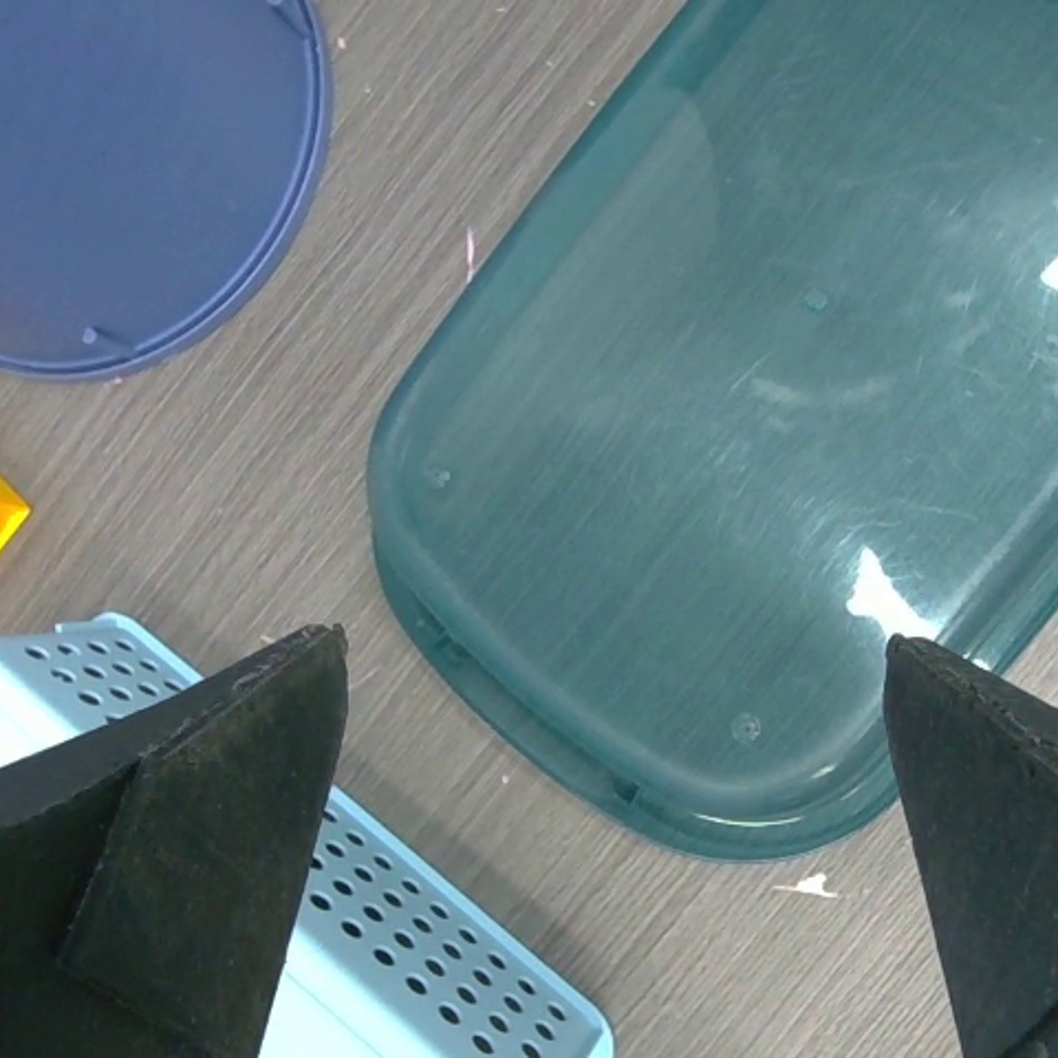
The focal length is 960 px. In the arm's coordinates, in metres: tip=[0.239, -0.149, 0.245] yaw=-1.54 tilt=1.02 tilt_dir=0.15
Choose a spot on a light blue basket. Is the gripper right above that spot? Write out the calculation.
Light blue basket: at (417, 981)
Where the gripper would land: (708, 658)
Error right in the image ≈ -0.105 m
Error up in the image ≈ -0.110 m
Image right, in the arm's axes = (cos(yaw), sin(yaw)) = (cos(-1.54), sin(-1.54)) = (0.031, -1.000)
Image up, in the arm's axes = (-sin(yaw), cos(yaw)) = (1.000, 0.031)
Move = error right × image right + error up × image up = -0.105 × (0.031, -1.000) + (-0.110) × (1.000, 0.031) = (-0.113, 0.102) m
New position = tip + move = (0.239, -0.149) + (-0.113, 0.102) = (0.126, -0.047) m
Distance to move = √((-0.113)² + 0.102²) = 0.152 m
Lined up (within 0.02 m)? 0.152 ≥ 0.02, so no
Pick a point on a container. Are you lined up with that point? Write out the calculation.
Container: at (871, 307)
Where the gripper would land: (708, 658)
Error right in the image ≈ 0.050 m
Error up in the image ≈ 0.104 m
Image right, in the arm's axes = (cos(yaw), sin(yaw)) = (cos(-1.54), sin(-1.54)) = (0.031, -1.000)
Image up, in the arm's axes = (-sin(yaw), cos(yaw)) = (1.000, 0.031)
Move = error right × image right + error up × image up = 0.050 × (0.031, -1.000) + 0.104 × (1.000, 0.031) = (0.106, -0.047) m
New position = tip + move = (0.239, -0.149) + (0.106, -0.047) = (0.345, -0.196) m
Distance to move = √(0.106² + (-0.047)²) = 0.116 m
Lined up (within 0.02 m)? 0.116 ≥ 0.02, so no
